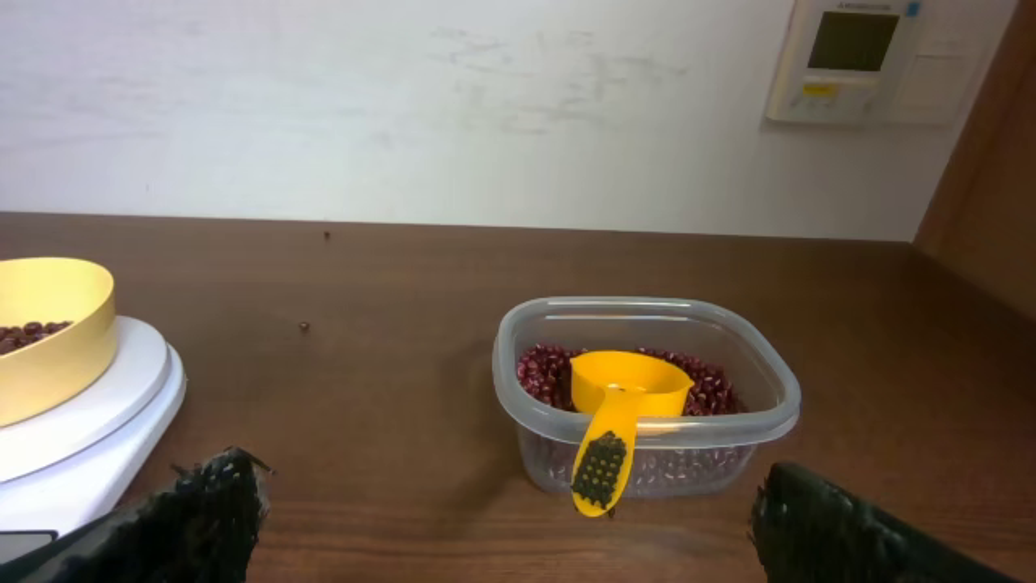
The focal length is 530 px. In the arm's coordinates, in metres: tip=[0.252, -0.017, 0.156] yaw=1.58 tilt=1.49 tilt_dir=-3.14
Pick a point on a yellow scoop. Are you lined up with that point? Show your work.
Yellow scoop: pixel (632, 397)
Where the gripper would land if lowered vertically: below the picture
Gap right in the picture ≈ 0.062 m
Gap up in the picture ≈ 0.135 m
Picture right, in the arm's axes = (cos(yaw), sin(yaw)) = (cos(1.58), sin(1.58)) = (-0.009, 1.000)
Picture up, in the arm's axes = (-sin(yaw), cos(yaw)) = (-1.000, -0.009)
Move = gap right * picture right + gap up * picture up = 0.062 * (-0.009, 1.000) + 0.135 * (-1.000, -0.009) = (-0.136, 0.061) m
Target = tip + move = (0.252, -0.017) + (-0.136, 0.061) = (0.116, 0.044) m
Distance to move = sqrt((-0.136)^2 + 0.061^2) = 0.149 m
Lined up (within 0.02 m)? 0.149 >= 0.02, so no
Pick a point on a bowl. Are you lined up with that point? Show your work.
Bowl: pixel (55, 290)
Where the gripper would land if lowered vertically: below the picture
Gap right in the picture ≈ -0.286 m
Gap up in the picture ≈ 0.218 m
Picture right, in the arm's axes = (cos(yaw), sin(yaw)) = (cos(1.58), sin(1.58)) = (-0.009, 1.000)
Picture up, in the arm's axes = (-sin(yaw), cos(yaw)) = (-1.000, -0.009)
Move = gap right * picture right + gap up * picture up = -0.286 * (-0.009, 1.000) + 0.218 * (-1.000, -0.009) = (-0.215, -0.288) m
Target = tip + move = (0.252, -0.017) + (-0.215, -0.288) = (0.037, -0.305) m
Distance to move = sqrt((-0.215)^2 + (-0.288)^2) = 0.359 m
Lined up (within 0.02 m)? 0.359 >= 0.02, so no
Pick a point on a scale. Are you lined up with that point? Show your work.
Scale: pixel (73, 451)
Where the gripper would land if lowered vertically: below the picture
Gap right in the picture ≈ -0.219 m
Gap up in the picture ≈ 0.124 m
Picture right, in the arm's axes = (cos(yaw), sin(yaw)) = (cos(1.58), sin(1.58)) = (-0.009, 1.000)
Picture up, in the arm's axes = (-sin(yaw), cos(yaw)) = (-1.000, -0.009)
Move = gap right * picture right + gap up * picture up = -0.219 * (-0.009, 1.000) + 0.124 * (-1.000, -0.009) = (-0.122, -0.220) m
Target = tip + move = (0.252, -0.017) + (-0.122, -0.220) = (0.130, -0.237) m
Distance to move = sqrt((-0.122)^2 + (-0.220)^2) = 0.252 m
Lined up (within 0.02 m)? 0.252 >= 0.02, so no
